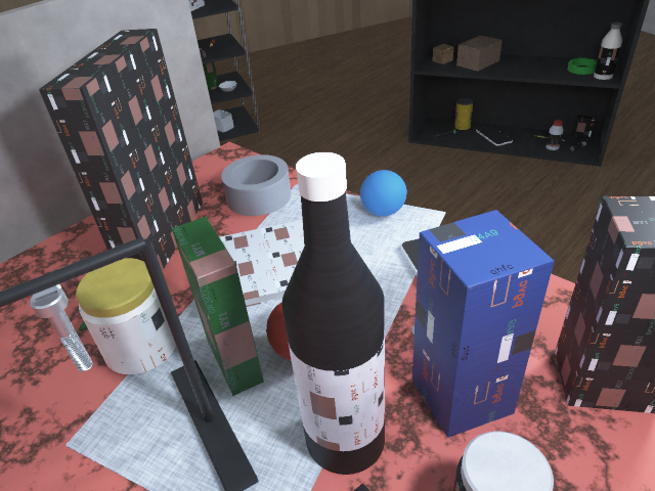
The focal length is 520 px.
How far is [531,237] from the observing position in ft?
5.686

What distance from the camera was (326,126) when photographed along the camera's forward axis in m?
2.466

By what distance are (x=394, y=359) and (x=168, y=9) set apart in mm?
687

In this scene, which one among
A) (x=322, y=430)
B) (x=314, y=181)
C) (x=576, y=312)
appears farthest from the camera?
(x=576, y=312)

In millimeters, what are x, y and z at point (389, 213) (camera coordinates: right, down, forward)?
(87, -46, 756)

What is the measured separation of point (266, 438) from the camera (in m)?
0.511

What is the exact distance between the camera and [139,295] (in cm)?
52.7

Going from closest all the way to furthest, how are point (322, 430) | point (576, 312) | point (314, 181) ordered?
point (314, 181), point (322, 430), point (576, 312)

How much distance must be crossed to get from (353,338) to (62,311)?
0.207 metres

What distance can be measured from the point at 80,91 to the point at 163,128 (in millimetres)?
176

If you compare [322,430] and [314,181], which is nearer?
[314,181]

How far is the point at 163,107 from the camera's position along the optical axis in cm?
70.0

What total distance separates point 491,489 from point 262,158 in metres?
0.614

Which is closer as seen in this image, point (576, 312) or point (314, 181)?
point (314, 181)

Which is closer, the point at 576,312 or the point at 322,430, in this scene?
the point at 322,430

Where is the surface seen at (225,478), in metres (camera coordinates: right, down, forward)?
(-0.092, 0.210, 0.469)

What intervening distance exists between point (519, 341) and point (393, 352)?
0.556 feet

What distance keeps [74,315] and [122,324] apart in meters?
0.182

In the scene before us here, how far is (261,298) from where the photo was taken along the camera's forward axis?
653 millimetres

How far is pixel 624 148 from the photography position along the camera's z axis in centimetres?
211.0

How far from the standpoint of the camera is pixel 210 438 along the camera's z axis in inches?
19.71

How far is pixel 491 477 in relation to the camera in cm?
37.1

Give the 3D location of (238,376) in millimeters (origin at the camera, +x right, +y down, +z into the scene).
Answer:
(-92, 136, 538)
